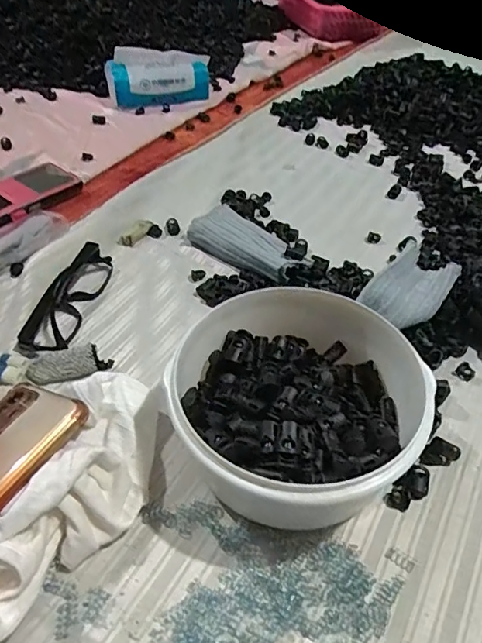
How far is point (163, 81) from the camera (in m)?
0.78
